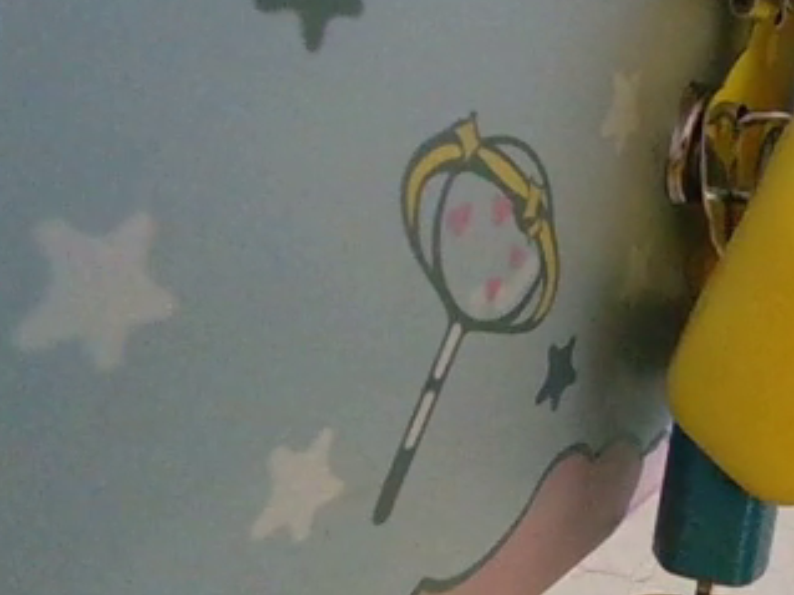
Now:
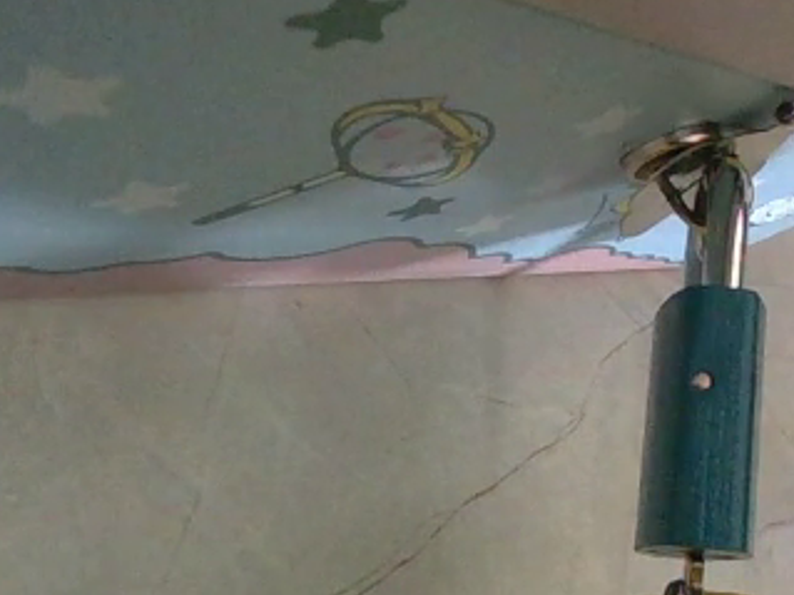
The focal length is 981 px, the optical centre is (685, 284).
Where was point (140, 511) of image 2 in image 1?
out of view
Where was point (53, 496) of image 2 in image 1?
out of view
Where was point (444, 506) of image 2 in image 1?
out of view
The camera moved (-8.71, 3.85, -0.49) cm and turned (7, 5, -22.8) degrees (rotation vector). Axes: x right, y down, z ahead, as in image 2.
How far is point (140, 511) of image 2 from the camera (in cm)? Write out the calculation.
Match in image 1: out of view, so can't triangulate
Depth by eye ≈ 8.9 cm
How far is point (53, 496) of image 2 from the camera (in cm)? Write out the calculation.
Match in image 1: out of view, so can't triangulate
Depth by eye ≈ 8.3 cm
